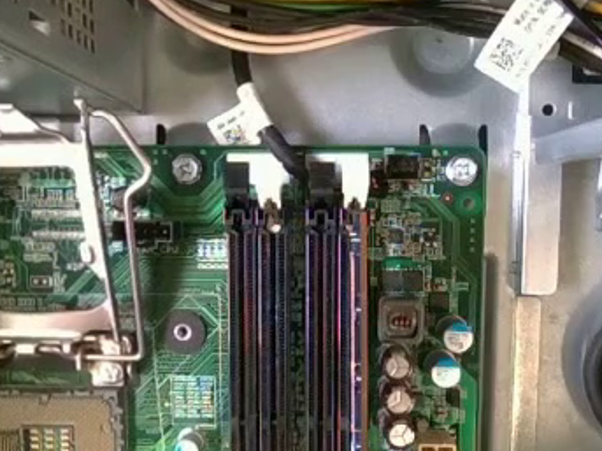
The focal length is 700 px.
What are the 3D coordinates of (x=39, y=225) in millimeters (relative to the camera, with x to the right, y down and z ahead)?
(-70, 0, 187)

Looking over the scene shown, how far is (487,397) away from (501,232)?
0.047 m

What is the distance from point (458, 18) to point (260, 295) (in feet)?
0.286

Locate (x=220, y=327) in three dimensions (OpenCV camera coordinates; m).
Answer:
(-0.022, 0.028, 0.186)

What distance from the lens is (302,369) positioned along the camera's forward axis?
17.5 centimetres

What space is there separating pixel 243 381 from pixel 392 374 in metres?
0.039

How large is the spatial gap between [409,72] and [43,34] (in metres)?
0.103

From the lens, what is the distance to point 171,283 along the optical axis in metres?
0.186

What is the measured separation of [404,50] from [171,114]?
6.7 centimetres

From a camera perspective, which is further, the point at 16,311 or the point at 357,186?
the point at 16,311

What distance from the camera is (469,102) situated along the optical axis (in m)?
0.194

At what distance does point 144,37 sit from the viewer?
0.194 meters

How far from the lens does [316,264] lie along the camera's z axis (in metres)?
0.173

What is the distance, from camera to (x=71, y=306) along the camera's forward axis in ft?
0.612

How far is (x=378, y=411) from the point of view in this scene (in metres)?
0.180

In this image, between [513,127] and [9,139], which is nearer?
[9,139]

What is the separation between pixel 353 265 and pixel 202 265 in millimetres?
42

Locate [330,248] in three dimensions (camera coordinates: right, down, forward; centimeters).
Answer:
(0.7, 0.6, 17.3)

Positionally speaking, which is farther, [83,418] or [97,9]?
[83,418]

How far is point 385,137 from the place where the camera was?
194 mm

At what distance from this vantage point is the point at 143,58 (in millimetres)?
194
